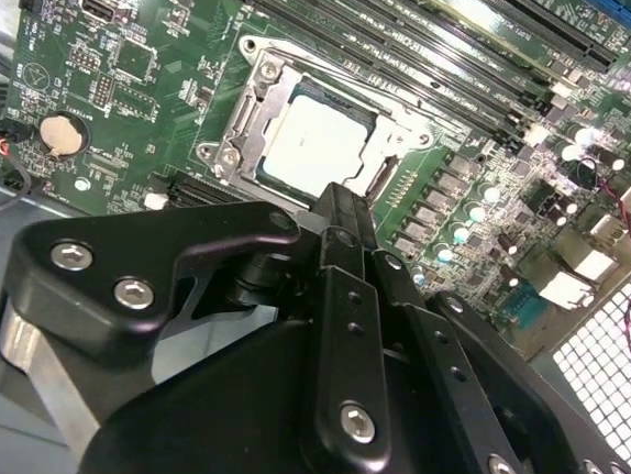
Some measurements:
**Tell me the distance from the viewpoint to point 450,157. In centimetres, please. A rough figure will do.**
Approximately 22 centimetres.

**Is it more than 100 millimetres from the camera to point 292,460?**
No.

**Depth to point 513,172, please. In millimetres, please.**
Approximately 227 millimetres.

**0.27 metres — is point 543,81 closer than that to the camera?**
Yes.

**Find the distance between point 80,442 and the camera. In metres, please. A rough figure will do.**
Approximately 0.06 metres.

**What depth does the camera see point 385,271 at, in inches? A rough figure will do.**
Approximately 5 inches.

